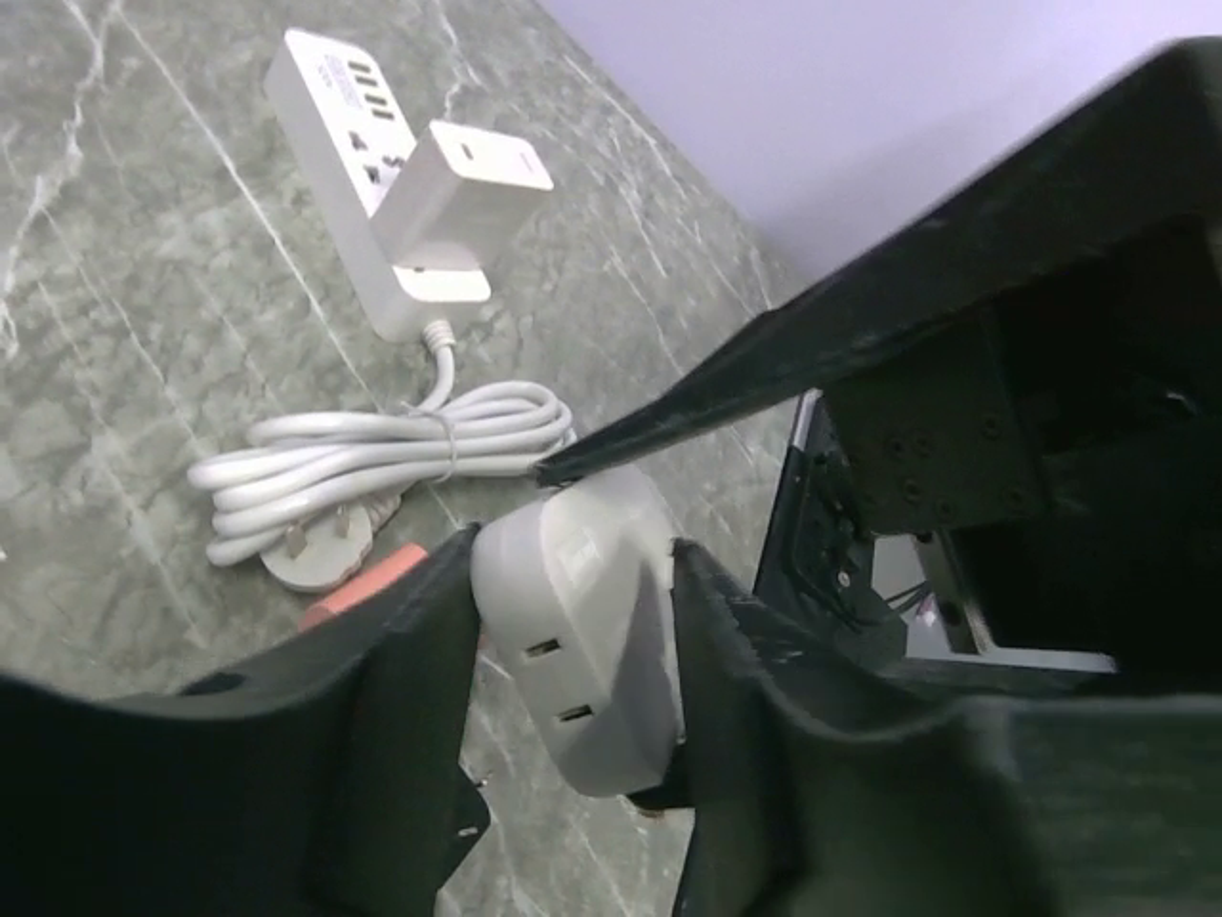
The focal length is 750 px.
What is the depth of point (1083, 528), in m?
0.133
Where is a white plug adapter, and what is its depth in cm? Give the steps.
Location: (583, 650)
Edges: (571, 486), (584, 793)
Apparent size = √((584 - 571)² + (793 - 486)²) = 307 px
True size ≈ 5.3 cm
Depth = focal length × true size / apparent size = 750 × 5.3 / 307 = 12.9 cm
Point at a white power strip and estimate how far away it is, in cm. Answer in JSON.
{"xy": [354, 172], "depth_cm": 32.8}
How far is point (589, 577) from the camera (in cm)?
13.0
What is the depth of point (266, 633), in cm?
24.1
